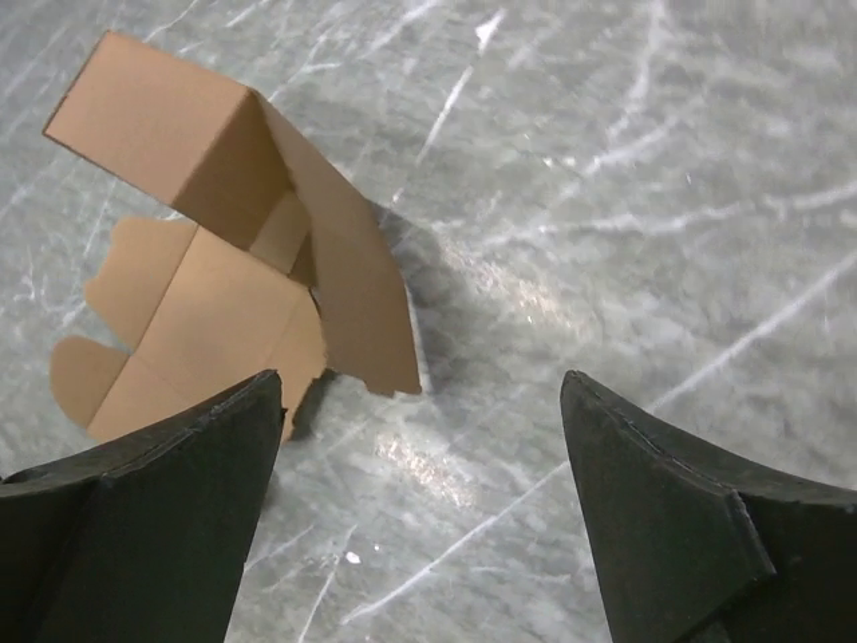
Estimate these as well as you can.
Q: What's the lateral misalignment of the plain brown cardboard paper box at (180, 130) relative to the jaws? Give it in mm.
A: 103 mm left.
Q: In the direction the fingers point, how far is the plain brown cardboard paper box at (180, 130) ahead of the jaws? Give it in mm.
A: 118 mm.
